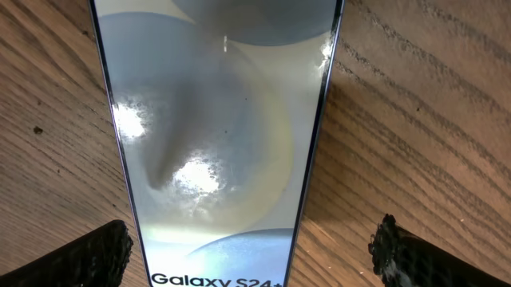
Give the horizontal offset in the image from the fingertips to the phone seen at column 217, row 64. Measure in centimeters. No need to be exact. Use signs: + is right. -> -1
If I'm looking through this camera, how far away is the phone seen at column 217, row 64? Measure in centimeters. No need to be exact. -> 8
